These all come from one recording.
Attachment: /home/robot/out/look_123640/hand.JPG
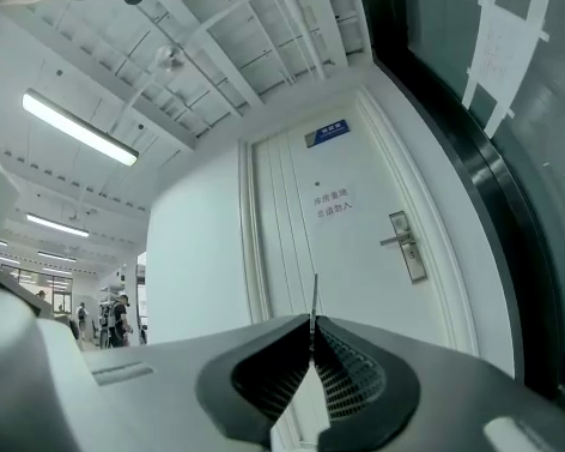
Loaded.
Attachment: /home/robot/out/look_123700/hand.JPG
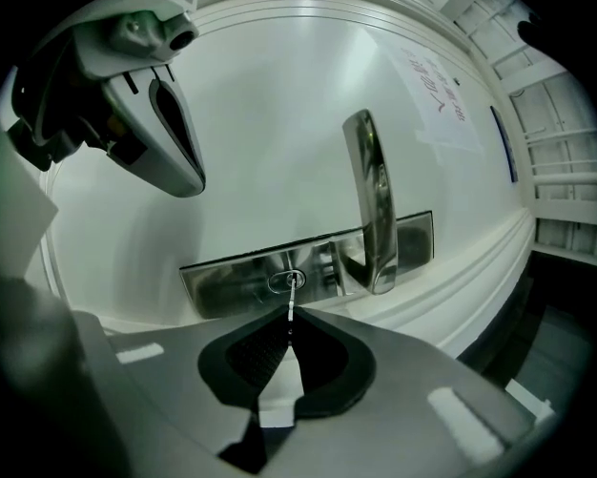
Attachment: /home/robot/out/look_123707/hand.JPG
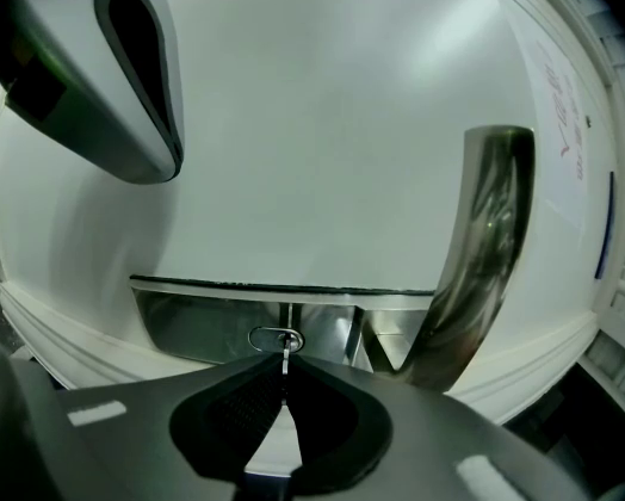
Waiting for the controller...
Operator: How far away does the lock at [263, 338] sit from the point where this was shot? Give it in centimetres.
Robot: Somewhere near 12.3 centimeters.
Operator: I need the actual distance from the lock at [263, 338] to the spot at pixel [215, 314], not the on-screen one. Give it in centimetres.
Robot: Estimated: 4.0 centimeters.
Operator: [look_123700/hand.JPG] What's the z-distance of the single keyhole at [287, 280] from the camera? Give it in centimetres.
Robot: About 14.3 centimeters.
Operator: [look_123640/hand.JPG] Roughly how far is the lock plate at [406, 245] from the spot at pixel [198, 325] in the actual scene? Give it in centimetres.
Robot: It comes to 142.3 centimeters.
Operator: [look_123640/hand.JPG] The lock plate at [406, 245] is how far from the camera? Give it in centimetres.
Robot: The camera is 69.3 centimeters from the lock plate at [406, 245].
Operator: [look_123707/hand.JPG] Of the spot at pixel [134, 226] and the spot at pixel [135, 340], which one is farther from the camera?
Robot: The spot at pixel [135, 340] is the farther one.
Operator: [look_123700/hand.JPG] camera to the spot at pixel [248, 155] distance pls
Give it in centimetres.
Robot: That's 13.5 centimeters.
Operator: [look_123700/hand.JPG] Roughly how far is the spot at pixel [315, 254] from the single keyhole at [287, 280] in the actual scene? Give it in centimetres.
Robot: My estimate is 3.8 centimeters.
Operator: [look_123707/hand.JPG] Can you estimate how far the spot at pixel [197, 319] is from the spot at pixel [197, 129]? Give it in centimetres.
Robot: About 12.9 centimeters.
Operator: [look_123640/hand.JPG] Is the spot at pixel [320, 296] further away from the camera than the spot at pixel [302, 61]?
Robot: No.
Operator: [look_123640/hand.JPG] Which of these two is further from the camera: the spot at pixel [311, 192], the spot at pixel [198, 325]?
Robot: It would be the spot at pixel [198, 325].
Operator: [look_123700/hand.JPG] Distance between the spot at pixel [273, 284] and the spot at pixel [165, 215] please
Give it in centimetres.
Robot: Approximately 15.0 centimeters.
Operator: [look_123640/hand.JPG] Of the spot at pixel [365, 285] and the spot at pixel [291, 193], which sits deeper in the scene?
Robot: The spot at pixel [291, 193] is farther.
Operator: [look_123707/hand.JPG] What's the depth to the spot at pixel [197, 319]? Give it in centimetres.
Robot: 10.9 centimeters from the camera.
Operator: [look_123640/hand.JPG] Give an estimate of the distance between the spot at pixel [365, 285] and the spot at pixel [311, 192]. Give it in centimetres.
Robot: It's about 58.7 centimeters.
